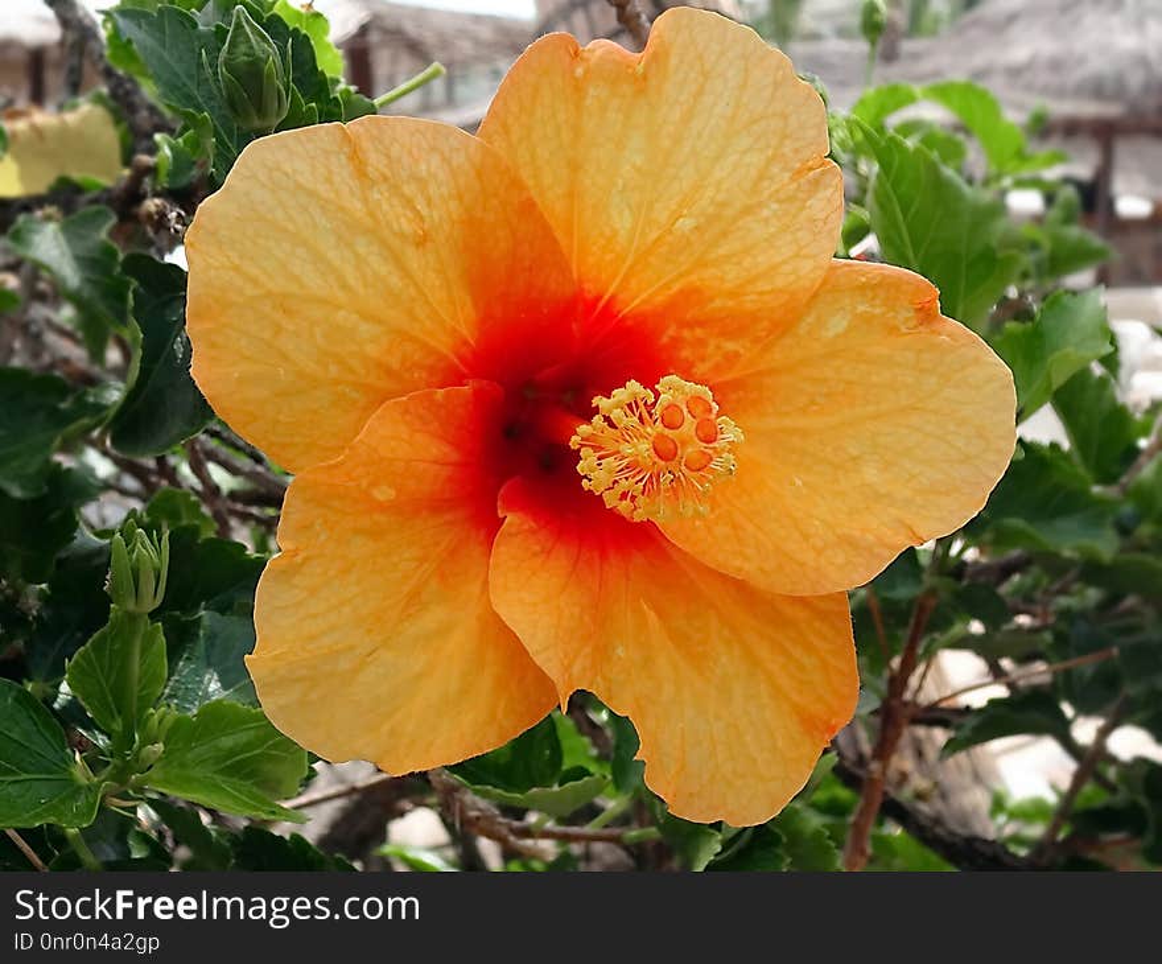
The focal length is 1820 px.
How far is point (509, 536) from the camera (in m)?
0.288
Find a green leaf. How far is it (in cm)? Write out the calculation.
Position in the image: (940, 229)
Endpoints: (864, 128), (996, 300)
Size in pixels = sqrt((996 - 864)^2 + (300 - 128)^2) = 217 px
True size ≈ 4.3 cm
Distance = focal length * true size / size in pixels = 1820 * 4.3 / 217 = 36.1 cm
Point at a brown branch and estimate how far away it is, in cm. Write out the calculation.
Position in the image: (886, 740)
Endpoints: (849, 869), (928, 589)
Size in pixels = sqrt((928 - 849)^2 + (869 - 589)^2) = 291 px
True size ≈ 6.5 cm
Distance = focal length * true size / size in pixels = 1820 * 6.5 / 291 = 40.7 cm
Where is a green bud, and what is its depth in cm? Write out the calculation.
Position in the image: (137, 568)
Endpoints: (136, 523), (136, 612)
Size in pixels = 612 - 523 = 89 px
True size ≈ 1.4 cm
Distance = focal length * true size / size in pixels = 1820 * 1.4 / 89 = 28.6 cm
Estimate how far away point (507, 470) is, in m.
0.308
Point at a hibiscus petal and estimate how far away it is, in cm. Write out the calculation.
Position in the image: (395, 597)
Endpoints: (382, 766), (411, 396)
Size in pixels = sqrt((411 - 382)^2 + (766 - 396)^2) = 371 px
True size ≈ 5.6 cm
Distance = focal length * true size / size in pixels = 1820 * 5.6 / 371 = 27.5 cm
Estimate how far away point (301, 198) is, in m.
0.268
